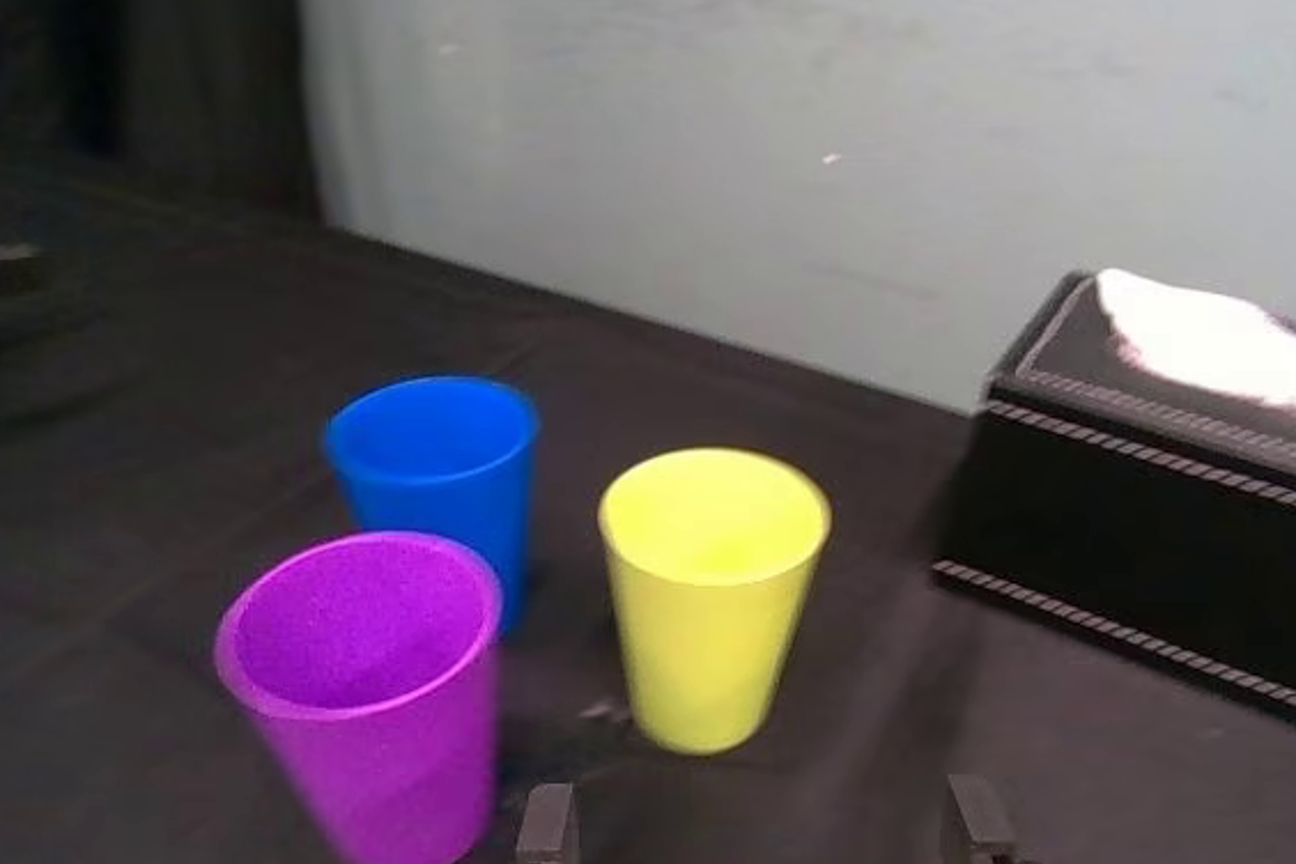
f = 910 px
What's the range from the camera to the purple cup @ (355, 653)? 0.258 metres.
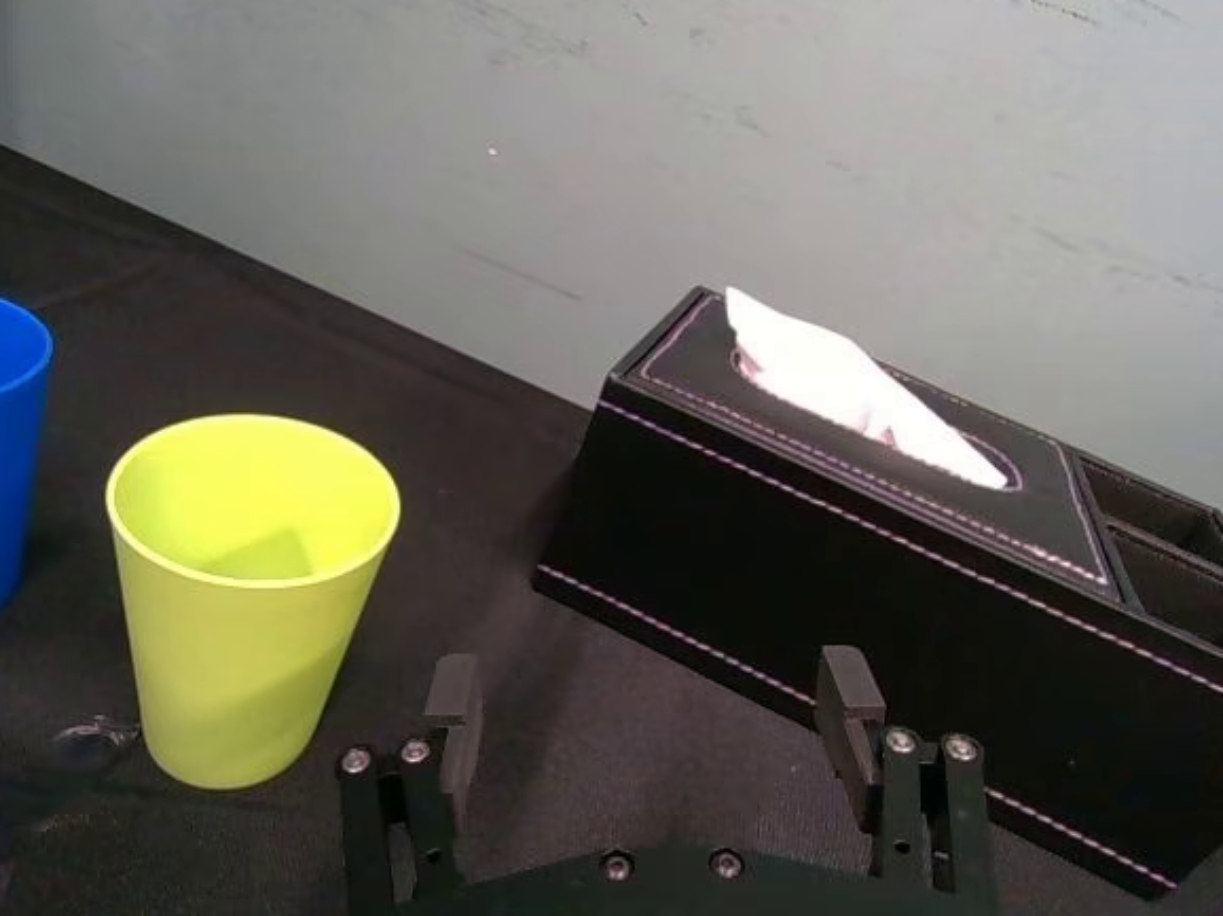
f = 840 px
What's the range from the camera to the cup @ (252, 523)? 0.227 metres.
